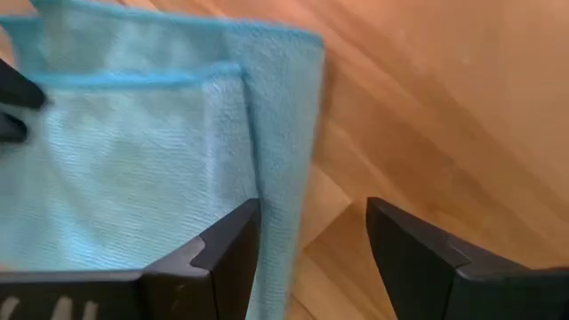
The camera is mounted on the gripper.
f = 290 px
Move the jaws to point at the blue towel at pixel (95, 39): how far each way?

11.2 centimetres left, 6.3 centimetres up

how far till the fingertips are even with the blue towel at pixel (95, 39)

about 6.7 centimetres

